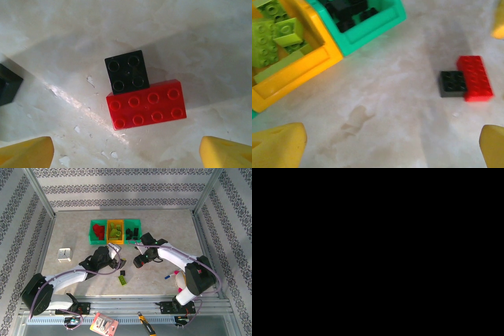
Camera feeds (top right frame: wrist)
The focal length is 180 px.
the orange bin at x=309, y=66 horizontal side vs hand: left
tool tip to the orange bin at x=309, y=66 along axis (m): 0.13
